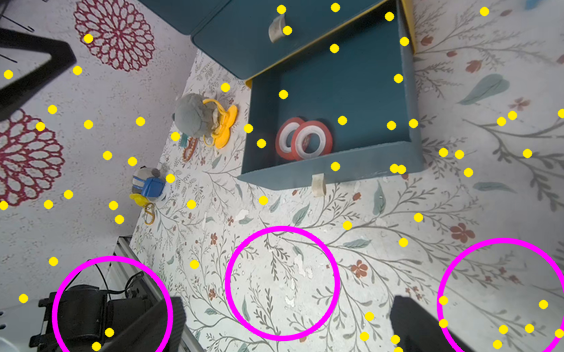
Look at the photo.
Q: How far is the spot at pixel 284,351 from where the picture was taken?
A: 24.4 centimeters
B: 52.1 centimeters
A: A
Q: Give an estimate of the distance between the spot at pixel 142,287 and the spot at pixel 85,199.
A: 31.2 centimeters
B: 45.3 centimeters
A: A
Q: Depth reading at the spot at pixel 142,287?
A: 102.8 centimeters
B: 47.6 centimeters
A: B
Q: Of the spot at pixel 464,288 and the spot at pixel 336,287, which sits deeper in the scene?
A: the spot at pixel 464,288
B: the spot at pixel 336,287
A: B
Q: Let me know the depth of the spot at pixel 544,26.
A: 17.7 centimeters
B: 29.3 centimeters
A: A
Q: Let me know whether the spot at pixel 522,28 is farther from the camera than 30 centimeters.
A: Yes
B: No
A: B
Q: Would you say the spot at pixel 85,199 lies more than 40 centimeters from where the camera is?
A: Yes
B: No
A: A
